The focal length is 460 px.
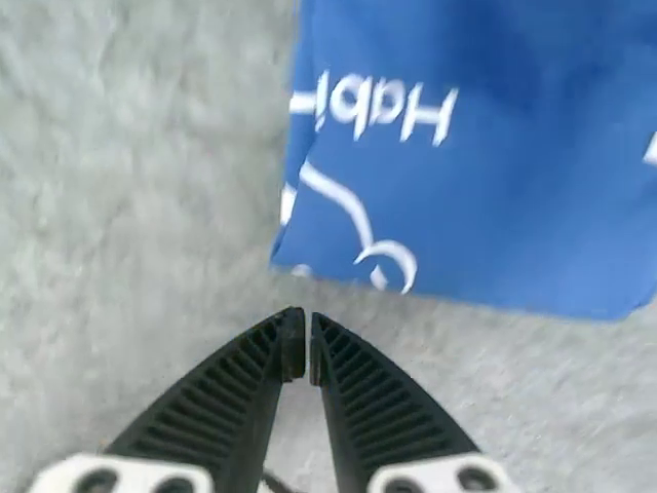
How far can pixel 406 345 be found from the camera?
23.5 cm

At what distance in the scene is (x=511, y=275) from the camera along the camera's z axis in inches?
7.94

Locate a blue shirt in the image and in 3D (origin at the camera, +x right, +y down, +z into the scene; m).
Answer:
(482, 175), at (0.057, -0.028, 0.183)

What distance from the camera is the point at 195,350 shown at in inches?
9.46

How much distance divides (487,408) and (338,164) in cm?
16.1

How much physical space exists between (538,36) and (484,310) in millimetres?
122

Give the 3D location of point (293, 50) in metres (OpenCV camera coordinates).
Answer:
(-0.017, -0.075, 0.177)

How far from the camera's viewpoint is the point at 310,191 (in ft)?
0.60

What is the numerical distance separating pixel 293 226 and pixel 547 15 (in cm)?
12.0

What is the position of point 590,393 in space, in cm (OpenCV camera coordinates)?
(13.3, 7.8, 24.6)

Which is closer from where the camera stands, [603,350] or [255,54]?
[255,54]

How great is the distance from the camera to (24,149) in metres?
0.20

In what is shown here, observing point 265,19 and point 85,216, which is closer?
point 265,19

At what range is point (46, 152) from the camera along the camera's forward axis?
19.7 cm

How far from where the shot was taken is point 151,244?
0.21 m

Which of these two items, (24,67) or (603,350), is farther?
(603,350)

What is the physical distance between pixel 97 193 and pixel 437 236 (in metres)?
0.15

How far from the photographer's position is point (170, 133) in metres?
0.19
